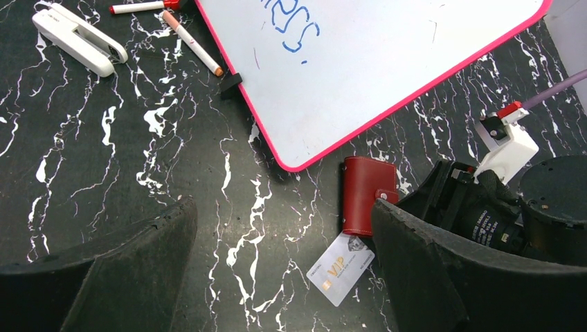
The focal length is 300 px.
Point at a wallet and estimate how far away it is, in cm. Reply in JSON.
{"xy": [369, 173], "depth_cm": 40.0}
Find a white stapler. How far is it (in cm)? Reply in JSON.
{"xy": [72, 34], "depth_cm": 35.3}
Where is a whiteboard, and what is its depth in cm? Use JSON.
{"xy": [335, 60], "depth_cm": 32.8}
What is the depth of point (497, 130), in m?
0.284
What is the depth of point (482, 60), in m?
0.598
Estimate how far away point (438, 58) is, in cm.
27.9
